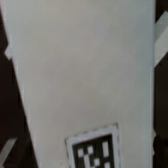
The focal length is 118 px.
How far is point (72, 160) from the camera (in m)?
0.061
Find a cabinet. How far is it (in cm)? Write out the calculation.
Location: (82, 67)
Edges: (19, 84), (152, 84)
Size in pixels = 152 - 19 = 133 px
Physical size ~ 5.4 cm
Depth = focal length * physical size / size in pixels = 118 * 5.4 / 133 = 4.8 cm
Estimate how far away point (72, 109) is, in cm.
5.0
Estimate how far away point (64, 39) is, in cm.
4.4
